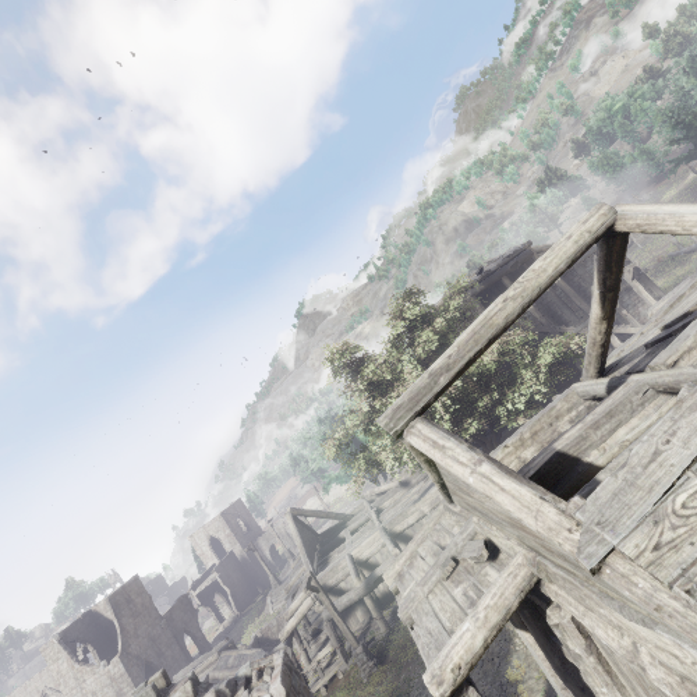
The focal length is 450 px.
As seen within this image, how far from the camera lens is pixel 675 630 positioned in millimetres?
3774

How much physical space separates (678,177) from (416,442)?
89.7 metres

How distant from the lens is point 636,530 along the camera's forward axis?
4.22 metres

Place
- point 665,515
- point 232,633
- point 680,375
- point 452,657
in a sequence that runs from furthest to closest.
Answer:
point 232,633 > point 680,375 > point 452,657 > point 665,515

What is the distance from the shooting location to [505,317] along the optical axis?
7.25 metres

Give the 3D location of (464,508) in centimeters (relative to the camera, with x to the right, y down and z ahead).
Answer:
(239, 333, 970)

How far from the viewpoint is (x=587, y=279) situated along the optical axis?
2865cm

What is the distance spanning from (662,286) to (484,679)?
1288 inches

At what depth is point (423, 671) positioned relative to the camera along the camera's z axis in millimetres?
17346

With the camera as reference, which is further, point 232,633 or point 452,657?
point 232,633

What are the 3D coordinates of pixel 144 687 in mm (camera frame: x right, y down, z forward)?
(-4919, 8114, 10585)

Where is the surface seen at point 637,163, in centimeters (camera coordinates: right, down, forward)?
(5072, -3278, 8236)

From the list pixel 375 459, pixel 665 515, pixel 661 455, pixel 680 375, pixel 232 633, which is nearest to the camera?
pixel 665 515

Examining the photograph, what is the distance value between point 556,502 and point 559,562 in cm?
147

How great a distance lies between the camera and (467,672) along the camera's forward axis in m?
6.61

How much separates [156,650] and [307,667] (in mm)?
21607

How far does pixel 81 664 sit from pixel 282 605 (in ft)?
53.7

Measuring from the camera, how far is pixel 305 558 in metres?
25.4

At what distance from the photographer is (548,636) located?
337 inches

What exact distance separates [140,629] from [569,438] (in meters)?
41.5

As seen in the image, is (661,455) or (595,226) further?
(595,226)

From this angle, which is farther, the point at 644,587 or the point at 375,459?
the point at 375,459

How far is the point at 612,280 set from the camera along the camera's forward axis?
8.54m
